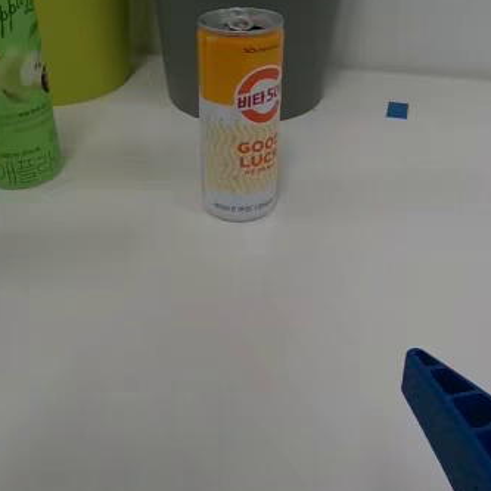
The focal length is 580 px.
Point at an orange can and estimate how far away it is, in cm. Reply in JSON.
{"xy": [239, 61], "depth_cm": 33.8}
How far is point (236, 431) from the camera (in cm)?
26.4
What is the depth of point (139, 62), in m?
0.69
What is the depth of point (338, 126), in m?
0.53
